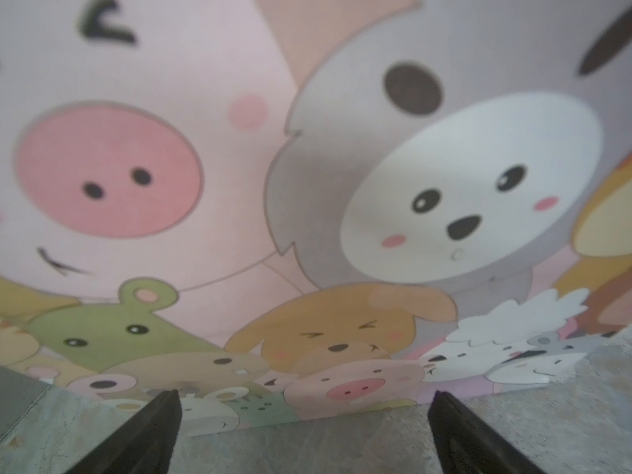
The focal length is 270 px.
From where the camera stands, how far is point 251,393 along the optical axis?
0.393ft

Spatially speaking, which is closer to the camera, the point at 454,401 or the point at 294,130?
the point at 294,130

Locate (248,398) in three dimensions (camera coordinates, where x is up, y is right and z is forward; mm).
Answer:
(-72, -32, 122)

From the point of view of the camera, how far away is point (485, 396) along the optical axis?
147mm

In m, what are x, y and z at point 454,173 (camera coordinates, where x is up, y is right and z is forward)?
(0.012, 0.028, 0.055)

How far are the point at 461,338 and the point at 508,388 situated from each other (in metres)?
0.071

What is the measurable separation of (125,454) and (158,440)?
15 mm

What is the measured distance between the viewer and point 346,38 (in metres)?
0.042

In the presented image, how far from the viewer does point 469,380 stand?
13.5 centimetres

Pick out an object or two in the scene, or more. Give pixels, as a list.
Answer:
- paper bag (307, 164)

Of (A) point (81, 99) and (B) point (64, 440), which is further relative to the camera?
(B) point (64, 440)

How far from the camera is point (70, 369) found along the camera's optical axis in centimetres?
9.4

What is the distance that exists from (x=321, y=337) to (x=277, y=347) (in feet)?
0.056

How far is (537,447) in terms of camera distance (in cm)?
13.0

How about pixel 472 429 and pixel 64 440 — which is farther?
pixel 64 440

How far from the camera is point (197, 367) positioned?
10.1 cm

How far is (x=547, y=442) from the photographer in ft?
0.430

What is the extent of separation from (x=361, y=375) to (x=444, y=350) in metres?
0.037
